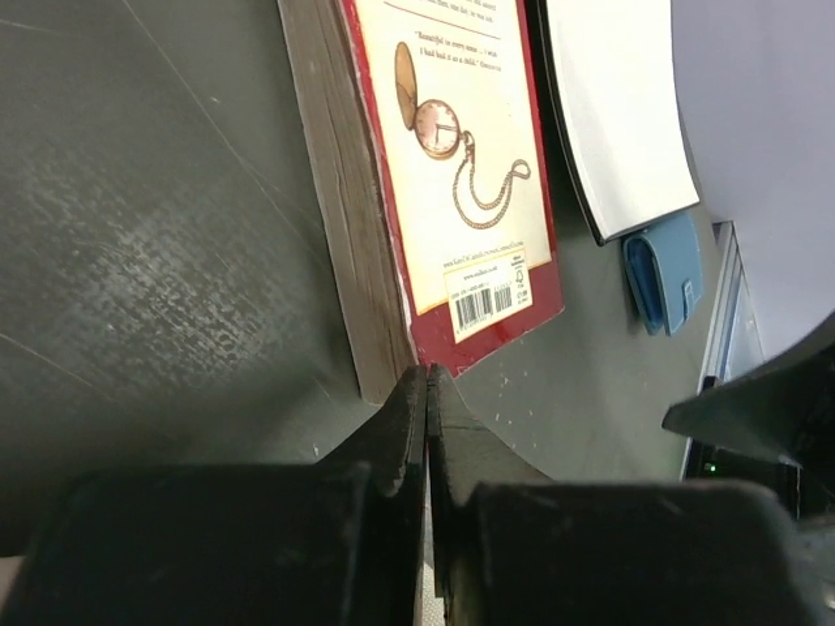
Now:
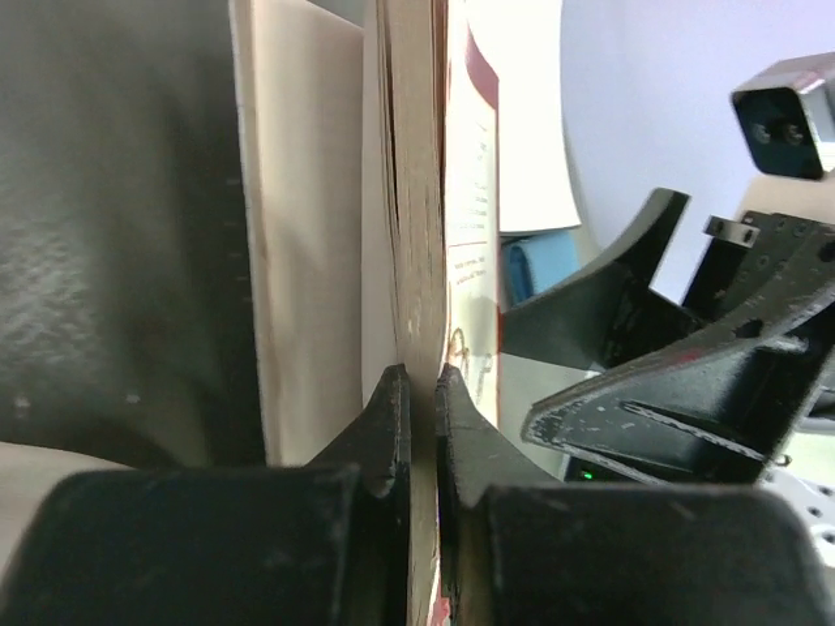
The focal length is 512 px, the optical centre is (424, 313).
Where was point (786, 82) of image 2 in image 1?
out of view
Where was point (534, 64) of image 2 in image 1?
[648, 27]
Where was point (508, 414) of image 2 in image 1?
[633, 417]
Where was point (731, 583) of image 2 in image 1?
on the gripper
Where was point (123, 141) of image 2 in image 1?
[271, 218]
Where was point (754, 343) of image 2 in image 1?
out of view
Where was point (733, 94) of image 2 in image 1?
out of view
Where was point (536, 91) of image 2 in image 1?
[652, 58]
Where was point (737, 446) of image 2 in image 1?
out of view
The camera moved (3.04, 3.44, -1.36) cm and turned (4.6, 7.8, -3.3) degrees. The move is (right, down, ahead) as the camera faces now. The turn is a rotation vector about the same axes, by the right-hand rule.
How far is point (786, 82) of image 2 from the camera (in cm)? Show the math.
Same point in image 1: out of view, so can't triangulate
Estimated depth ≈ 19.1 cm
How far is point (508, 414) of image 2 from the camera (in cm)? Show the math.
Same point in image 1: (633, 417)
Lens distortion: small
Without the rotation = (633, 417) rotated by (-4.6, -7.8, 3.3) degrees = (552, 465)
Disparity in y = 465 - 414 = 51 px
Pixels from centre = 465 - 313 = 152 px
Depth = (focal length × move down - pixels from centre × move ahead) / disparity = (512 × 3.44 - 152 × (-1.36)) / 51 = (1761.28 - (-206.72)) / 51 = 1968 / 51 = 38.6 cm
